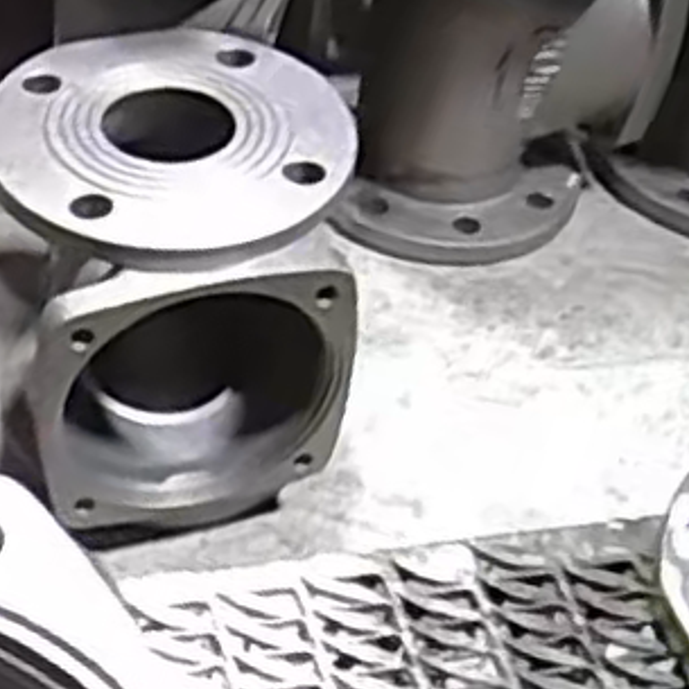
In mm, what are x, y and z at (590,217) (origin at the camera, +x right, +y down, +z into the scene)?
(164, -86, 956)

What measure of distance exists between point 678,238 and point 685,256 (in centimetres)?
1.6

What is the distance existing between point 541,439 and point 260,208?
265 millimetres

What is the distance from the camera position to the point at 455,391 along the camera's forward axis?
2.748 ft

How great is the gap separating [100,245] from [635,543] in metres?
0.260

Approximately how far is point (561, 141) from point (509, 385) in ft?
0.665

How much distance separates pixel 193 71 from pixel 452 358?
25.2cm

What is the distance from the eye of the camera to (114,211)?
2.030 feet

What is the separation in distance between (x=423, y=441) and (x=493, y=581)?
31.9 centimetres

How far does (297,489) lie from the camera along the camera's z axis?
76.4 cm

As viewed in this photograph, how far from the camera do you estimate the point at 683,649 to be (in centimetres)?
47.5

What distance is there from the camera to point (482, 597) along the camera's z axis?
48.7 cm

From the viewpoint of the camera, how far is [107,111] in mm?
681

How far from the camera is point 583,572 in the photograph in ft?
1.634

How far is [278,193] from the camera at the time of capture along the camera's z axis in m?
0.636

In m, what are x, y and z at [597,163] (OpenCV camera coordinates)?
(0.171, -0.124, 0.971)

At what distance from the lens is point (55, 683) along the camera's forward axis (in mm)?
231

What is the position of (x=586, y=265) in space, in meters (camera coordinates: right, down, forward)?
(0.154, -0.052, 0.918)
